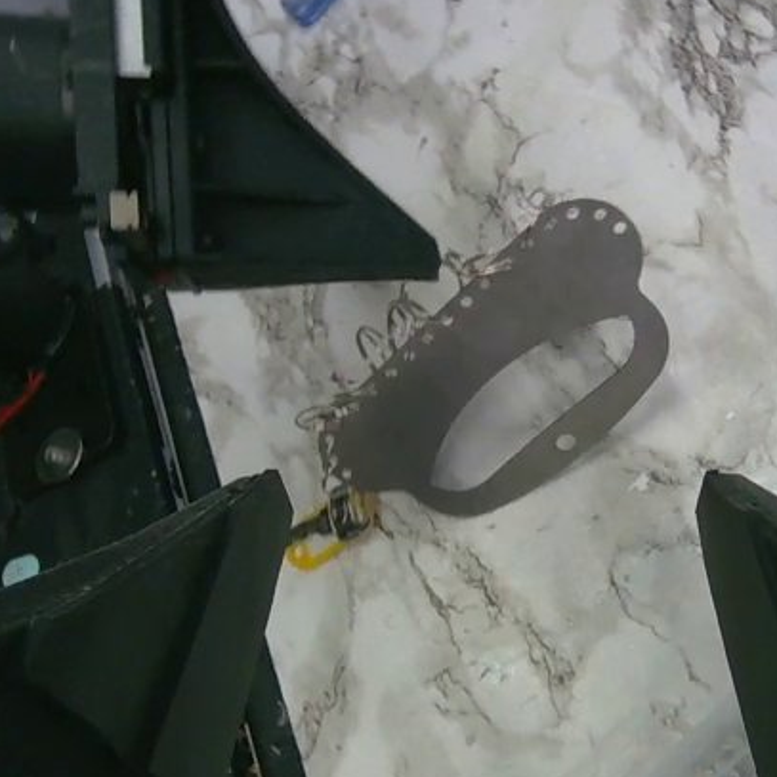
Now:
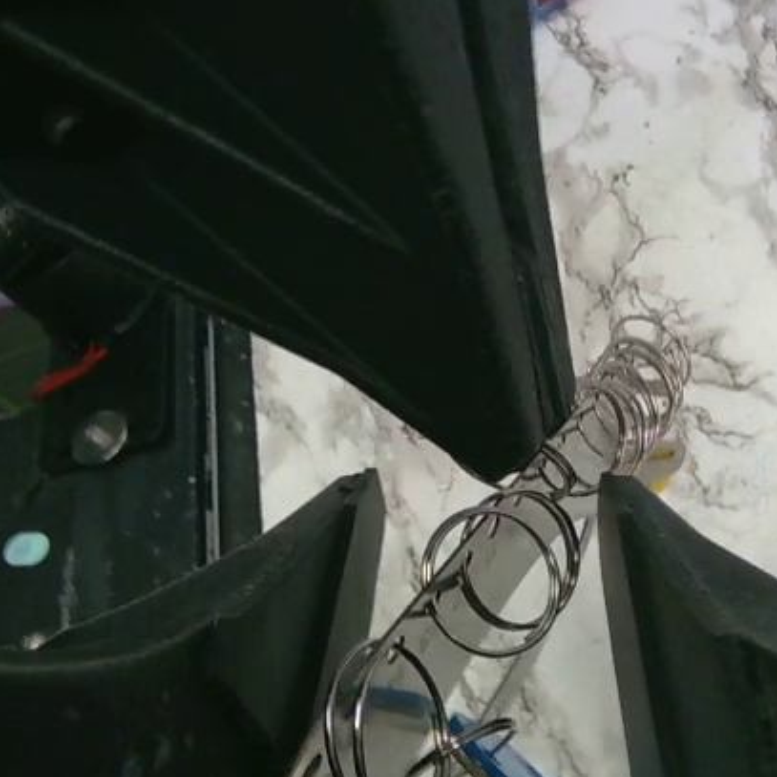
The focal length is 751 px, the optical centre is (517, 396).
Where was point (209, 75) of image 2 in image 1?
moved
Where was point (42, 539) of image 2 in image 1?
[32, 559]
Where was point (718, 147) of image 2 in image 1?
[576, 29]
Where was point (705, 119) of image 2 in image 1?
[559, 3]
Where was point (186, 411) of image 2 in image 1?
[133, 411]
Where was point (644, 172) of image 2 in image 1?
[510, 73]
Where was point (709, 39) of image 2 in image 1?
out of view
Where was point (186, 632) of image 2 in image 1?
on the gripper
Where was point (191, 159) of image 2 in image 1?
moved
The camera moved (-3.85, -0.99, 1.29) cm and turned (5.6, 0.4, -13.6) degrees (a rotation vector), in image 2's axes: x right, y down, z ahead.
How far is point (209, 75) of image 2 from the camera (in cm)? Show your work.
Match in image 1: it moved, so can't triangulate
Estimated depth ≈ 8.3 cm
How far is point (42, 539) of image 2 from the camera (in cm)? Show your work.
Match in image 1: (32, 559)
Lens distortion: small
Corrected for the turn = (32, 559) rotated by (-5.6, -0.4, 13.6) degrees = (-19, 514)
Shift in x = -19 − 42 = -61 px
Pixels from centre = -19 − 517 = -536 px
Depth = (focal length × move right − pixels from centre × move ahead) / shift = (751 × (-3.85) − (-536) × 1.29) / (-61) = (-2891.35 − (-691.44)) / (-61) = -2199.91 / (-61) = 36.1 cm
